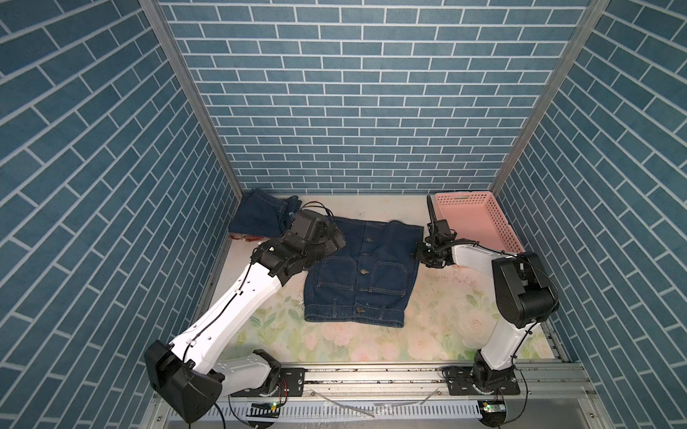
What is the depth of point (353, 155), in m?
1.110
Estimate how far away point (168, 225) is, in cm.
79.3
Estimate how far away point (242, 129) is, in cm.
102.0
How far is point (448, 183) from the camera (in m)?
1.236
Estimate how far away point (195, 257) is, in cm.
92.3
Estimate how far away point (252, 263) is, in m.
0.488
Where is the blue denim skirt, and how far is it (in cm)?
(259, 213), 106.0 cm
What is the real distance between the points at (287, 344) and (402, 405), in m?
0.377
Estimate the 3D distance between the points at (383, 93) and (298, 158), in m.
0.437
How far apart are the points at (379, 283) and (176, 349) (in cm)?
65.1
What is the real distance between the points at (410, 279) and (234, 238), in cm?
71.8
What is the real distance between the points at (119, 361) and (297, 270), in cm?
51.2
